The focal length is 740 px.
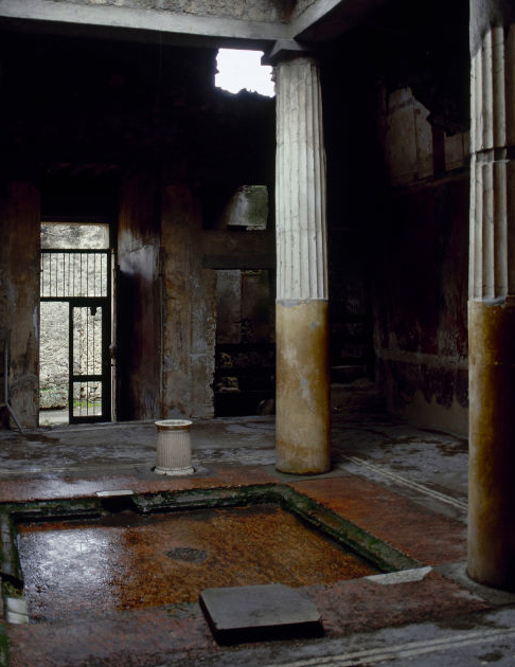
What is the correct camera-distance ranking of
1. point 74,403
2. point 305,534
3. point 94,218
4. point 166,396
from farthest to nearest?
point 74,403, point 94,218, point 166,396, point 305,534

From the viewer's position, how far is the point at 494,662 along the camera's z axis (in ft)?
11.1

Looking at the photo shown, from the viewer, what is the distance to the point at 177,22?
23.6ft

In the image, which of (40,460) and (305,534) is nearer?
(305,534)

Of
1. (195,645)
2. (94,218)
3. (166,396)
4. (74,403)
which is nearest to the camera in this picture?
(195,645)

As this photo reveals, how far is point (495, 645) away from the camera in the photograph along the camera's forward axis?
3.54 metres

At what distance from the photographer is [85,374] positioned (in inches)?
618

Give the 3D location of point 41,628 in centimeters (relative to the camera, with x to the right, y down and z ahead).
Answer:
(-106, 144, 367)

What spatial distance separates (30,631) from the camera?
3.64 metres

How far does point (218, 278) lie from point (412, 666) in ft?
34.9

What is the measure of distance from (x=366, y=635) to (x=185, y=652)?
0.87 m

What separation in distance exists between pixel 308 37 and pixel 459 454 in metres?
4.65

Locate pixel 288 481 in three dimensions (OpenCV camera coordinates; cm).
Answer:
(29, 136, 697)

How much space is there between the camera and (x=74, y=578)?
4855 millimetres

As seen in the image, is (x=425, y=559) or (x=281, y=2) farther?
(x=281, y=2)

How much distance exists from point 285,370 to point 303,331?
43 cm

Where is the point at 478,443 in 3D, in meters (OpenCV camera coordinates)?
(1.25, 0.62, 4.30)

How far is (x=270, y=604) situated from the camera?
151 inches

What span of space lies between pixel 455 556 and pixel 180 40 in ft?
18.1

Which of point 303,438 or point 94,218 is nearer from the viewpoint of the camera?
point 303,438

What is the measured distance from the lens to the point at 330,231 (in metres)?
11.4

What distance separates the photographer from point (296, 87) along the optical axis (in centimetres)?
747

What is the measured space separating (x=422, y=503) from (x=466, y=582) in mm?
1833
